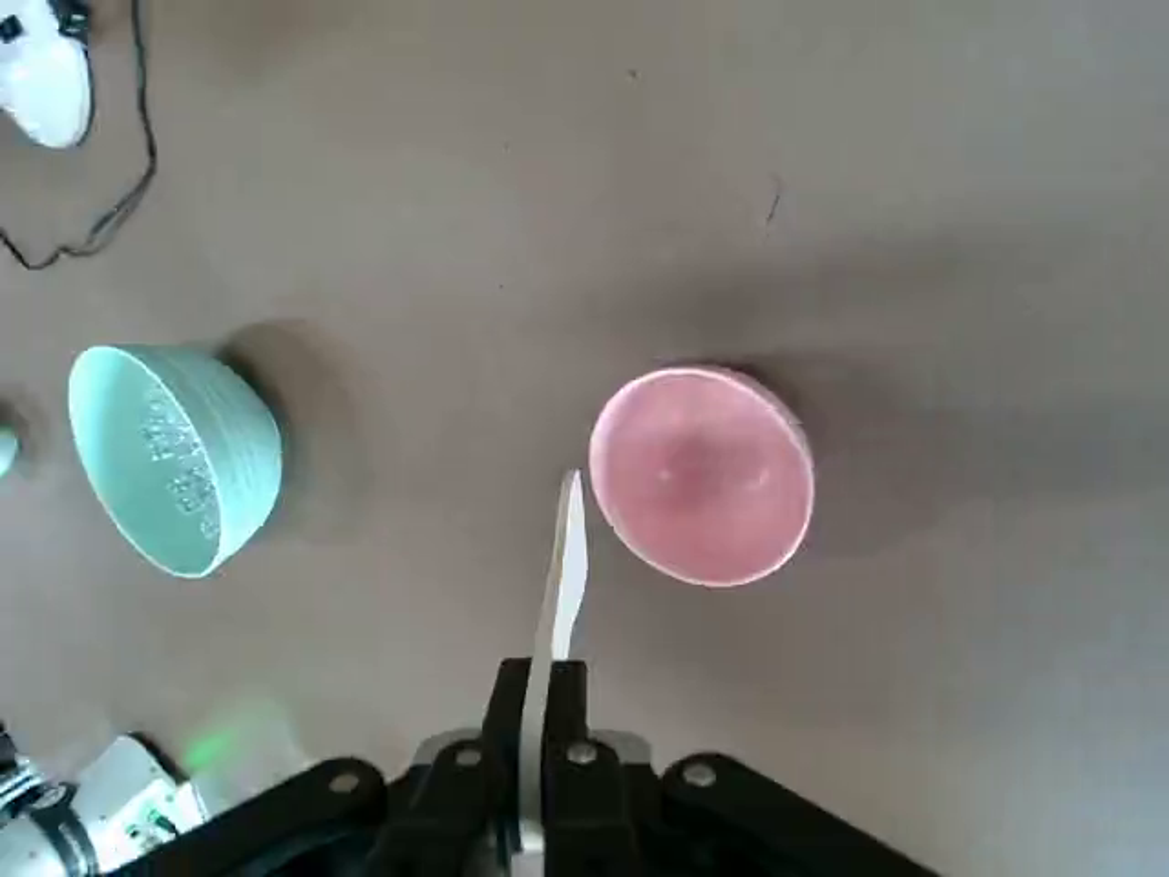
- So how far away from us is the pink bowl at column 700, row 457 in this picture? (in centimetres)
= 40.5
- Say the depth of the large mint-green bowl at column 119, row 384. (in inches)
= 23.7
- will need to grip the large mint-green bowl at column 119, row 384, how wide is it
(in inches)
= 7.7
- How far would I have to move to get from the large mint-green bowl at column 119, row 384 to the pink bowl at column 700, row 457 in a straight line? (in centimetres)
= 50.8
